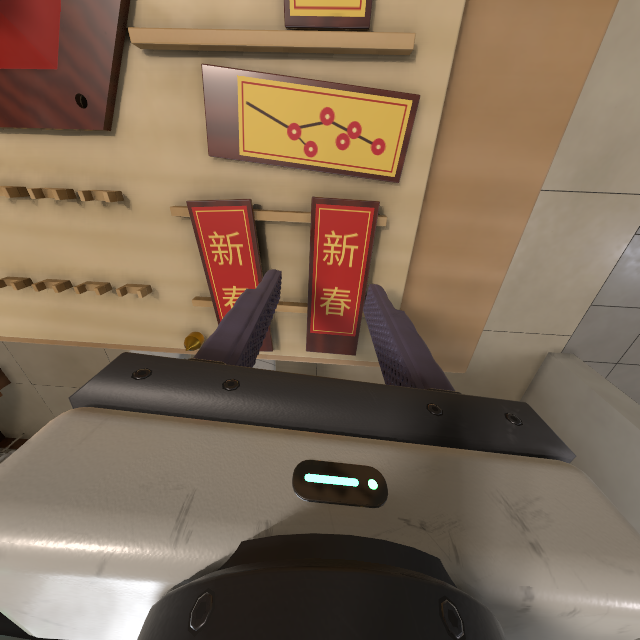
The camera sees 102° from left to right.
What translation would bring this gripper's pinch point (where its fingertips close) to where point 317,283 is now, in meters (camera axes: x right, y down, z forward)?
(-0.006, -0.012, 0.039)

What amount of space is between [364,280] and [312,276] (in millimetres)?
49

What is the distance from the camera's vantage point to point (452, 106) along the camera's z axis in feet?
0.641

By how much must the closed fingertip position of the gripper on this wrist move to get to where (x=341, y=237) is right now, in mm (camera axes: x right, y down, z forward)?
(16, -48, 17)

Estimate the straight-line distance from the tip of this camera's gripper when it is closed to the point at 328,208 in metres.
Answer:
0.069

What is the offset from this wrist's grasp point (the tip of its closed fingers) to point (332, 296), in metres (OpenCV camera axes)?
(0.009, 0.000, 0.045)

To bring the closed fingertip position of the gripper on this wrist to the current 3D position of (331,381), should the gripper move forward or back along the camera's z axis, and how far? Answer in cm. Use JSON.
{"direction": "back", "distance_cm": 12.8}

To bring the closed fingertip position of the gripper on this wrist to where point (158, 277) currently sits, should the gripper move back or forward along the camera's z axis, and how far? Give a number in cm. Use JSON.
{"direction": "forward", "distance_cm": 6.4}

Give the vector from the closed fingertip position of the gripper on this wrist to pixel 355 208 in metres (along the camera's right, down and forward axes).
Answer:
(0.026, -0.068, 0.005)

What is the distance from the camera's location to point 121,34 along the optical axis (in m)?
0.178

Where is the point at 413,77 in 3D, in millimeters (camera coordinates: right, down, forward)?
(66, -171, 181)

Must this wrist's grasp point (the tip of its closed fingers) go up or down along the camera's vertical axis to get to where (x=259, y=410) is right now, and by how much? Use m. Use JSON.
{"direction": "down", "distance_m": 0.046}

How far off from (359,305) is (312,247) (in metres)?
0.072

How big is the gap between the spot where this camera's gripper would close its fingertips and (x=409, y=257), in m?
0.096

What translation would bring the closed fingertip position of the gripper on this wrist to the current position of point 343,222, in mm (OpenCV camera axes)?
(17, -59, 10)

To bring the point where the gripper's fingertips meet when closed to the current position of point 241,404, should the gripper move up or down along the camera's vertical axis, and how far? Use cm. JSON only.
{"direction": "down", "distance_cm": 4.5}

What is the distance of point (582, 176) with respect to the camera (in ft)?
2.971

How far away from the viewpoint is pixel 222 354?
0.323 feet

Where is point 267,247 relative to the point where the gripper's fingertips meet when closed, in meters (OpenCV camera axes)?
(-0.054, -0.047, 0.041)

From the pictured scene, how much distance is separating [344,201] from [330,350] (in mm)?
150
